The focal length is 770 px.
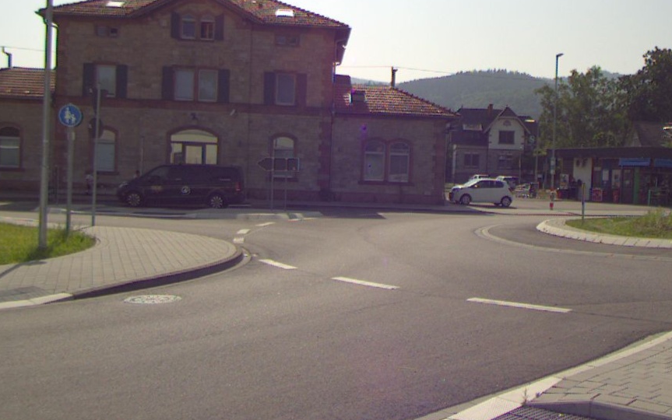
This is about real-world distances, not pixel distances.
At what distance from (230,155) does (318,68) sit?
6251mm

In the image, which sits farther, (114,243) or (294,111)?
(294,111)

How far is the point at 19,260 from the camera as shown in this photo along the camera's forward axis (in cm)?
1201

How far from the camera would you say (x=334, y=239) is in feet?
57.1

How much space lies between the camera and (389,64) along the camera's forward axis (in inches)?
2600

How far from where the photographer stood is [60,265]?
11.6 m

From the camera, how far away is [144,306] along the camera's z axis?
9138mm

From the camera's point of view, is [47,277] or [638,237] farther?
[638,237]

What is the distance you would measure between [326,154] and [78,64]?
13.1 meters

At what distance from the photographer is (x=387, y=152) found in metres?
40.3

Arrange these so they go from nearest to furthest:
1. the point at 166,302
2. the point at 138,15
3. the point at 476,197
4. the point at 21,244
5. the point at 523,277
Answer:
the point at 166,302 < the point at 523,277 < the point at 21,244 < the point at 138,15 < the point at 476,197

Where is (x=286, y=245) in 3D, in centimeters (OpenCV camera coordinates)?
(-104, 71, 1622)

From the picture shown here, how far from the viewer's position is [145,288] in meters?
10.4

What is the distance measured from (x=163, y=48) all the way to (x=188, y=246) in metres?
26.7

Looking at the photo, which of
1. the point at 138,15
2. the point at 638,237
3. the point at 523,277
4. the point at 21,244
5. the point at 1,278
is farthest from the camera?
the point at 138,15

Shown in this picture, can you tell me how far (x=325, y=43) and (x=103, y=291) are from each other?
1209 inches

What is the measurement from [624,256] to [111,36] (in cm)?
3134

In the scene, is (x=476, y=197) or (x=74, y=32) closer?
(x=74, y=32)

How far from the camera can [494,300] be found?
940 centimetres

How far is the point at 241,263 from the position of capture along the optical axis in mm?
13284

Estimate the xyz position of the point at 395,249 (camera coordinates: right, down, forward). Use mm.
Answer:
(1260, 781, 15997)

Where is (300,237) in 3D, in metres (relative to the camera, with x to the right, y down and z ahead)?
(-0.82, 0.62, 18.14)

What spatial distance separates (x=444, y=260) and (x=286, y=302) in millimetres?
4971
